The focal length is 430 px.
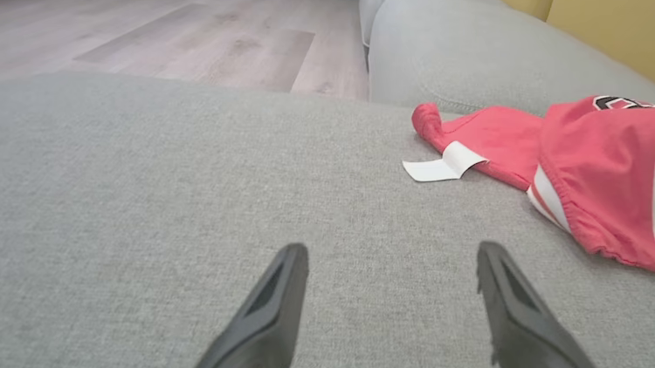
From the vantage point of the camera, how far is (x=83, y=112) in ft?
1.116

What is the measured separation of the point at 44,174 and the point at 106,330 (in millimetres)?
129

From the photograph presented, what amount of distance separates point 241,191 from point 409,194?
0.099 metres

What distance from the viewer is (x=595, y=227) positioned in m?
0.216

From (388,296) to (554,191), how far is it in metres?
0.126

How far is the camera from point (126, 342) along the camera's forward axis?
169 mm

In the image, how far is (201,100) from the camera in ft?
1.243

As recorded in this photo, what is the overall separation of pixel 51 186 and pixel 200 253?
0.338 ft

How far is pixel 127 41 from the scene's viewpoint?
180.6 centimetres

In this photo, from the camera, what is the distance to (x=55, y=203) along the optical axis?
23.7 cm

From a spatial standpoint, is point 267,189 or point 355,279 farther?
point 267,189

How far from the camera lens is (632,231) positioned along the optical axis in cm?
21.6

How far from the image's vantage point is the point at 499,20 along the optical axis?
1.045m

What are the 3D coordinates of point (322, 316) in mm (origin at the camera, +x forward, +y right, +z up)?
(181, -2, -57)

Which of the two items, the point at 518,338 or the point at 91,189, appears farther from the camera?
the point at 91,189

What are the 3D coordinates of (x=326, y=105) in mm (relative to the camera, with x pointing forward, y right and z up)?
(393, 0, 69)

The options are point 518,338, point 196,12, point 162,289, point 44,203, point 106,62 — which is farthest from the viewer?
point 196,12

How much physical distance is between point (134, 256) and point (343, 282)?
0.096 meters

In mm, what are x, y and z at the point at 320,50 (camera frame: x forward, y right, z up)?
(2018, -26, 602)

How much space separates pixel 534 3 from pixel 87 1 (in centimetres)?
208.8

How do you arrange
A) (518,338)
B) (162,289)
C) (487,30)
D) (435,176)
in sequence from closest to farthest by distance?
(518,338) < (162,289) < (435,176) < (487,30)

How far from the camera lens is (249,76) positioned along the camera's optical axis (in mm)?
1602
